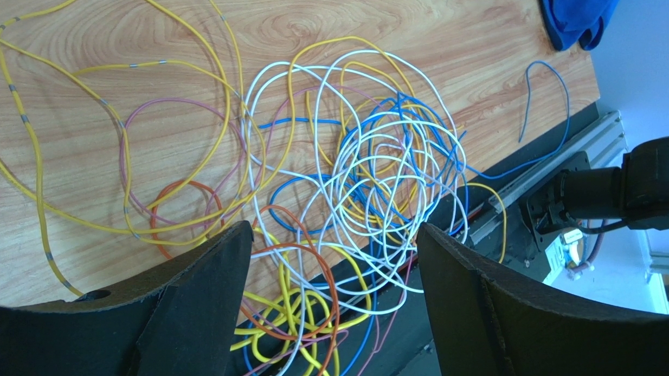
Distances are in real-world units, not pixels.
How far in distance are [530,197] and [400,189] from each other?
7.96 inches

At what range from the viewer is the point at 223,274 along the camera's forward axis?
11.0cm

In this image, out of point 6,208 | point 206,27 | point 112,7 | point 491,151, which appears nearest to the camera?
point 6,208

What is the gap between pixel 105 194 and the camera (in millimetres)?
177

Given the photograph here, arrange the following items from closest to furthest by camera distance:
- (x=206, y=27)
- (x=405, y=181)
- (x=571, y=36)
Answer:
(x=206, y=27), (x=405, y=181), (x=571, y=36)

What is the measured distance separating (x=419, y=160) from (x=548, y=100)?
287 millimetres

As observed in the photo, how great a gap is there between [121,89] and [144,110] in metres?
0.015

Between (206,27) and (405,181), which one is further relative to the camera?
(405,181)

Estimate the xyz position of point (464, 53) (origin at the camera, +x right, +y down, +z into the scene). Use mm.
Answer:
(136, -142, 368)

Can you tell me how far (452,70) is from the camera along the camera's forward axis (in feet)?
1.160

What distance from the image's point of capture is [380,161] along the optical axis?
0.282m

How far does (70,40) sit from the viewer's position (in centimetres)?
17.4

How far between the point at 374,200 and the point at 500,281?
18.4 centimetres

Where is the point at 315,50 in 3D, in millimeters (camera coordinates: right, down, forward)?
(-14, -101, 258)

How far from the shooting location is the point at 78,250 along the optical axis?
168 millimetres

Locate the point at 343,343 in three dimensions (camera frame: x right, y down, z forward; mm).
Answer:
(6, 107, 242)

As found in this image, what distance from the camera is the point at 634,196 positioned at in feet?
1.169

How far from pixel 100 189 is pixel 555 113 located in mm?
534

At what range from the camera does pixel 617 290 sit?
0.540 meters

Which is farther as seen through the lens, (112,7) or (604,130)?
(604,130)

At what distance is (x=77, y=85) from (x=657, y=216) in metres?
0.485

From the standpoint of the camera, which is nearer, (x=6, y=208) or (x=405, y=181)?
(x=6, y=208)

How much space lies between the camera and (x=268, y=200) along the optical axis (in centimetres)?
22.6
